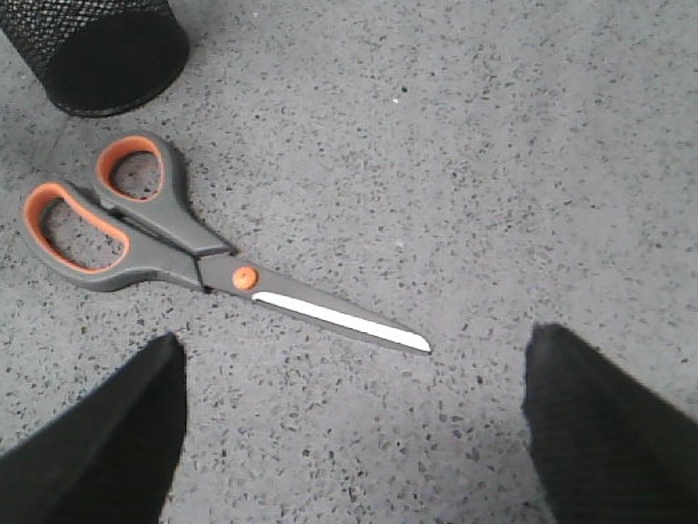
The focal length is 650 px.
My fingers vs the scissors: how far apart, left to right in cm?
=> left by 8.0
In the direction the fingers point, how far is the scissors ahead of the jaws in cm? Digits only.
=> 15.8
